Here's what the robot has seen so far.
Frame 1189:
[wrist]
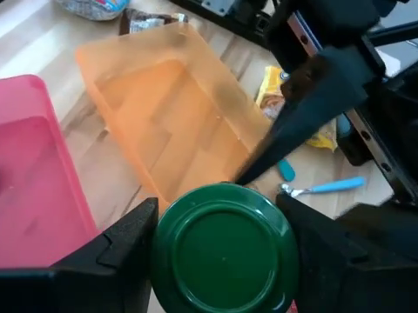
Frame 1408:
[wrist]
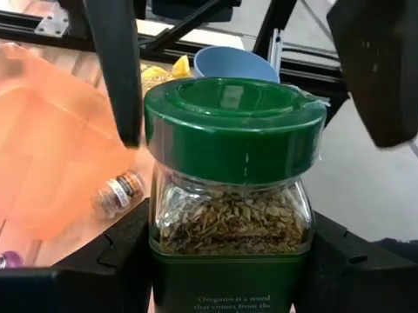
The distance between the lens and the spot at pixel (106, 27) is 7.1 centimeters.
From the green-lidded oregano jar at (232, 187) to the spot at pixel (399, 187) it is 216.5 centimeters.
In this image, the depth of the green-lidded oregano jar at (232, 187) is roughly 6.2 centimeters.
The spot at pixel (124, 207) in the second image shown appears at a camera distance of 31.0 centimeters.
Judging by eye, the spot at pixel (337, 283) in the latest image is 6.3 centimeters from the camera.
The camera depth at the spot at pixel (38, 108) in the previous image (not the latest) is 35.7 centimeters.
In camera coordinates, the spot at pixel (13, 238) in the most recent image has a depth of 28.0 centimeters.
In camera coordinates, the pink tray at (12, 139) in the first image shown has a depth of 34.2 centimeters.
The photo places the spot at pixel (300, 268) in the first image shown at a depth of 8.0 centimeters.
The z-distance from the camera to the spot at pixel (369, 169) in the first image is 49.2 centimeters.
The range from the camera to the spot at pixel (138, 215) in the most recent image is 8.5 centimeters.
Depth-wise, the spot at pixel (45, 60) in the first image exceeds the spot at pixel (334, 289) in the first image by 34.8 centimeters.
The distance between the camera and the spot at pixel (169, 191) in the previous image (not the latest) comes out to 37.1 centimeters.
